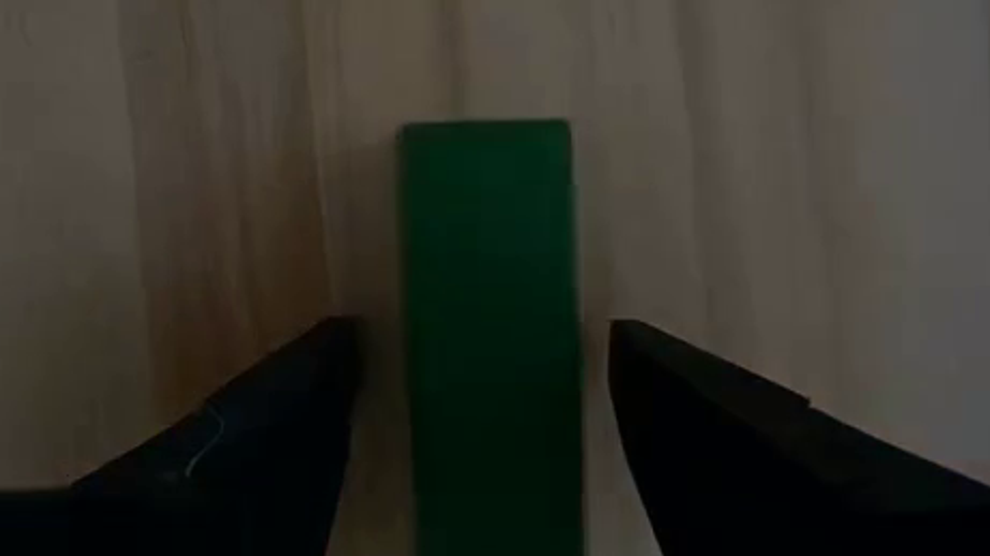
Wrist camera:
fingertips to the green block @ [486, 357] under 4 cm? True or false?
True
